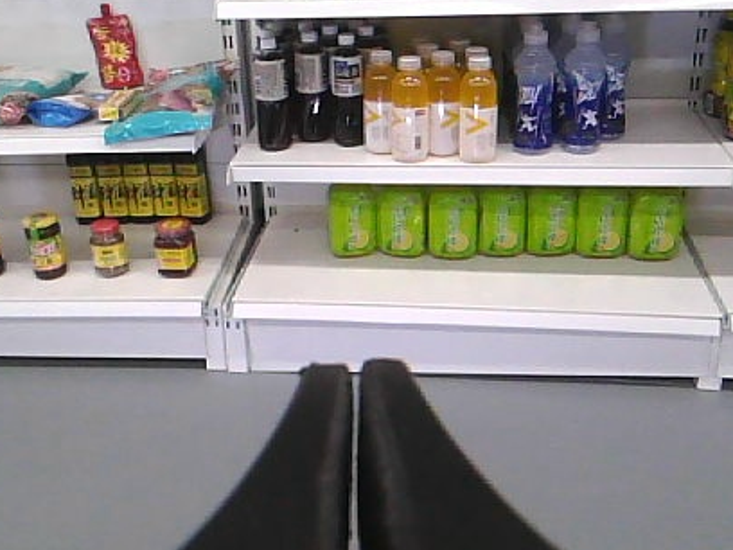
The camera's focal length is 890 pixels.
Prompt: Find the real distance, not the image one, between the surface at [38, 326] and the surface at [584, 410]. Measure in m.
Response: Roughly 1.05 m

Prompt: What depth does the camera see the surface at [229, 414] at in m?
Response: Roughly 1.67 m

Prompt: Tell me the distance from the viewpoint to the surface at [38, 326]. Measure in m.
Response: Roughly 1.75 m

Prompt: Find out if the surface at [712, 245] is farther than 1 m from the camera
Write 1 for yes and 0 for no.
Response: 1

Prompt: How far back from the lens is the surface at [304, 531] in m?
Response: Roughly 0.08 m

